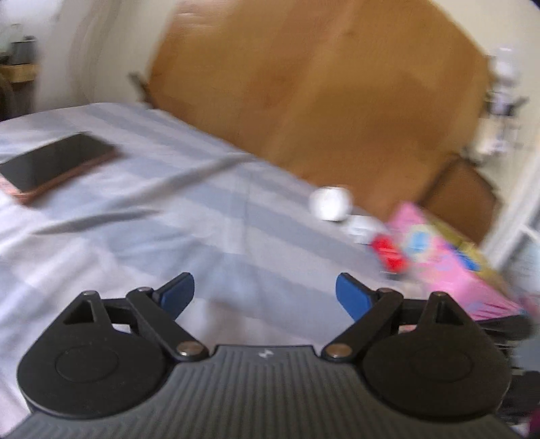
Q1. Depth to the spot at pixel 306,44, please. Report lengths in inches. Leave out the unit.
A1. 15.8

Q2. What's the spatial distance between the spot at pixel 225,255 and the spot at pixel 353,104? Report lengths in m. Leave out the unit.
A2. 0.414

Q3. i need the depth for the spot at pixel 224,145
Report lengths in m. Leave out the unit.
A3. 0.487

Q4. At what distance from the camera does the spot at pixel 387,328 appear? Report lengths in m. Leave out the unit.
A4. 0.074

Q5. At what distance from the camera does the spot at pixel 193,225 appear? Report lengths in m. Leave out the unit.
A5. 0.234

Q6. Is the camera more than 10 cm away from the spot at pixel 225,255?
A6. Yes.

